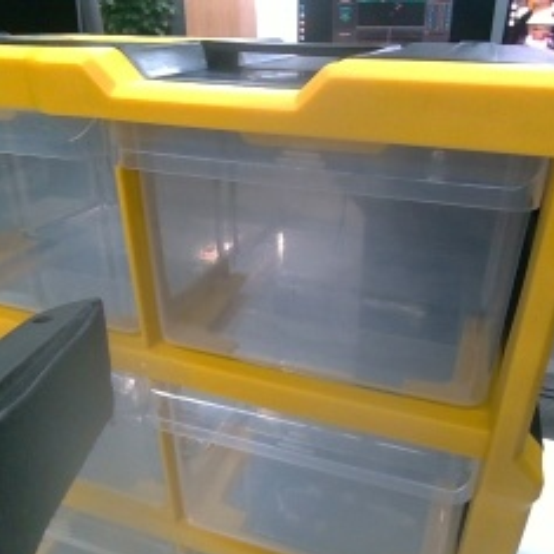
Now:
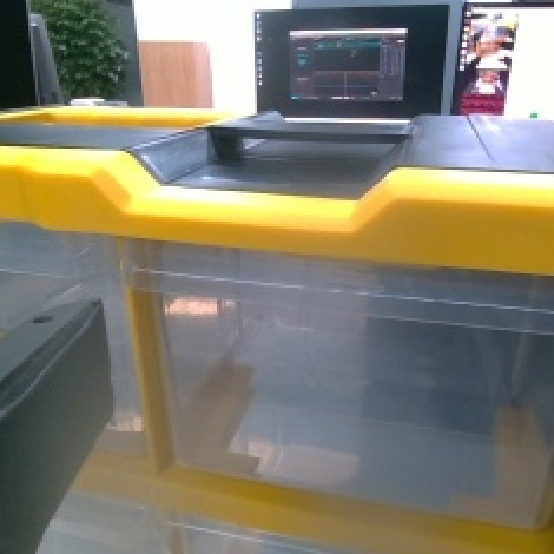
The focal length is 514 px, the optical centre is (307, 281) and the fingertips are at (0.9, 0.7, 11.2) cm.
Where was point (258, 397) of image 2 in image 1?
[247, 301]
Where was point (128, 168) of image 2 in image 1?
[117, 62]
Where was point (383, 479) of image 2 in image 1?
[345, 361]
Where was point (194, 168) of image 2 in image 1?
[183, 72]
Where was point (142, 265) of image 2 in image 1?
[129, 146]
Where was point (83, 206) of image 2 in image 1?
[77, 92]
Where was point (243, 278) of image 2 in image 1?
[214, 158]
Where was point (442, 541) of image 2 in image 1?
[391, 413]
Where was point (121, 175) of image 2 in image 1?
[109, 66]
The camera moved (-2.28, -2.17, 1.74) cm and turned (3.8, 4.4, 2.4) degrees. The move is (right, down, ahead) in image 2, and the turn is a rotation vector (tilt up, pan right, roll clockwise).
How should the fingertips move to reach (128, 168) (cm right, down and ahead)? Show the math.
Same point in image 1: (117, 62)
Lens distortion: small
With the camera's turn undone = (117, 62) rotated by (-3.8, -4.4, -2.4) degrees = (68, 104)
Disparity in y = 104 − 168 = -64 px
Pixels from centre = 104 − 281 = -177 px
Depth = (focal length × move down − pixels from centre × move ahead) / disparity = (514 × (-2.17) − (-177) × 1.74) / (-64) = (-1115.38 − (-307.98)) / (-64) = -807.4 / (-64) = 12.6 cm
Right of the camera = (x − centre x) × depth / focal length = (128 − 307) × 12.6 / 514 = -4.4 cm
Down from the camera = (y − centre y) × depth / focal length = (168 − 281) × 12.6 / 514 = -2.8 cm
From the fingertips = (right, down, depth) − fingertips = (-4.4, -2.8, 12.6) − (0.9, 0.7, 11.2) = (-5.3, -3.5, 1.4) cm
Between the fingers? no
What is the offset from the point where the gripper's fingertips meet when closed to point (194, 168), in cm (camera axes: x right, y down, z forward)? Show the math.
Same point in image 1: (183, 72)
Lens distortion: small
With the camera's turn undone = (183, 72) rotated by (-3.8, -4.4, -2.4) degrees = (136, 113)
Disparity in x = 136 − 194 = -58 px
Pixels from centre = 136 − 307 = -171 px
Depth = (focal length × move right − pixels from centre × move ahead) / disparity = (514 × (-2.28) − (-171) × 1.74) / (-58) = (-1171.92 − (-297.54)) / (-58) = -874.38 / (-58) = 15.1 cm
Right of the camera = (x − centre x) × depth / focal length = (194 − 307) × 15.1 / 514 = -3.3 cm
Down from the camera = (y − centre y) × depth / focal length = (168 − 281) × 15.1 / 514 = -3.3 cm
From the fingertips = (right, down, depth) − fingertips = (-3.3, -3.3, 15.1) − (0.9, 0.7, 11.2) = (-4.2, -4.0, 3.9) cm
Between the fingers? no
